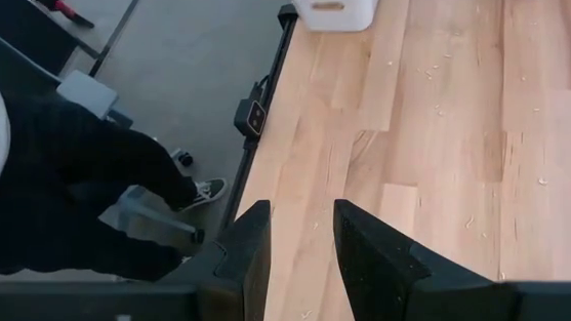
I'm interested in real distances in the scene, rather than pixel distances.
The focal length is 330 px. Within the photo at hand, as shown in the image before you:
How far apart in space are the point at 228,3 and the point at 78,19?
118.5cm

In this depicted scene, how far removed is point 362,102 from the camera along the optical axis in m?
0.511

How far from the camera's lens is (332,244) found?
0.436m

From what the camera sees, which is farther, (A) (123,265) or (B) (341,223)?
(A) (123,265)

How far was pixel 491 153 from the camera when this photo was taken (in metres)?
0.425

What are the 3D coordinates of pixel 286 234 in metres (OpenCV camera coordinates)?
(0.001, 0.102, 0.460)

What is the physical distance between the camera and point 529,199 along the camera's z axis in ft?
1.283

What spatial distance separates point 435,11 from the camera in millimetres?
541

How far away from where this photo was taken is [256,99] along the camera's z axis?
20.62 inches

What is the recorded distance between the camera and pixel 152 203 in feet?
5.003

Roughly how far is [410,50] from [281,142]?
24.9 centimetres

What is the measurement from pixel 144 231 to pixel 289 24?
120.8cm

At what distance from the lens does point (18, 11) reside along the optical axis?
1898 millimetres

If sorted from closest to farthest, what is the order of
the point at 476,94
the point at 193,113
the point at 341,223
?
the point at 341,223 < the point at 476,94 < the point at 193,113

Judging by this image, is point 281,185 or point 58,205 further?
point 58,205

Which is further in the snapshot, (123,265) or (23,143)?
(123,265)

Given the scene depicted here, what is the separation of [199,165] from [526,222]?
1.357m

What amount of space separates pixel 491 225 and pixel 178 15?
86.95 inches

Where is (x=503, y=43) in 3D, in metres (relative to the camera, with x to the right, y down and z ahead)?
(0.315, -0.169, 0.481)

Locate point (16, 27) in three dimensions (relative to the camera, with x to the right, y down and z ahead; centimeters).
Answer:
(-160.3, -79.6, 188.4)

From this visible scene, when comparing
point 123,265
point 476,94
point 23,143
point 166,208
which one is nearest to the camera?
point 476,94

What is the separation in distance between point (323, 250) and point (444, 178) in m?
0.180

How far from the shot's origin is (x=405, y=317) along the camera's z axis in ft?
0.208
